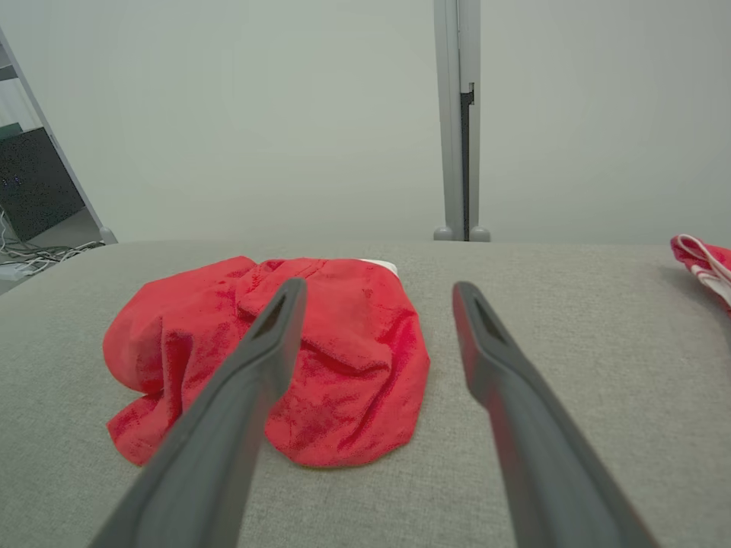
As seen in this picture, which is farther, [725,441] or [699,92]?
[699,92]

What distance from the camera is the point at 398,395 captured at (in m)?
0.23

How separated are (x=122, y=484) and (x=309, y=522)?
12.7 centimetres

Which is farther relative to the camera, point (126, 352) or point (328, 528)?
point (126, 352)

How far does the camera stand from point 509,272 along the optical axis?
35.9 centimetres

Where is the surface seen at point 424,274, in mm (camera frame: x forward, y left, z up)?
(377, -60, 0)

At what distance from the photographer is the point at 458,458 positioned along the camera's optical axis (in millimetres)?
208

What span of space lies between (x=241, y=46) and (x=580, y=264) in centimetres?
66.4

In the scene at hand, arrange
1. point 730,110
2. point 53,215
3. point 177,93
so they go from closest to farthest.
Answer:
point 730,110
point 177,93
point 53,215

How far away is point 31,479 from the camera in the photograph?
24.8cm

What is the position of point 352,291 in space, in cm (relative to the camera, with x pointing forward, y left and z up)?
(26.7, 0.9, -1.2)

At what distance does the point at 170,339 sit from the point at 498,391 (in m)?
0.19

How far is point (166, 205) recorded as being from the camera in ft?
3.09

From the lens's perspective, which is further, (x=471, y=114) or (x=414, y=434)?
(x=471, y=114)

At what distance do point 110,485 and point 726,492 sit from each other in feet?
1.14

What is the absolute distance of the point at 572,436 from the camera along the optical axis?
0.204ft

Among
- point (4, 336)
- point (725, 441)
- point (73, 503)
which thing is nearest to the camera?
point (725, 441)

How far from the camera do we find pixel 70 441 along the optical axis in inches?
10.53

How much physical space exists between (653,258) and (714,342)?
132mm

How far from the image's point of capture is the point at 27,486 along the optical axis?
0.24m

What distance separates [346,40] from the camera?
602 mm

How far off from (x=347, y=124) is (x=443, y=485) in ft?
2.03

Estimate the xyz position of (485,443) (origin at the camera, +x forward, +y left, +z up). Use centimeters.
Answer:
(21.2, -6.9, -9.8)
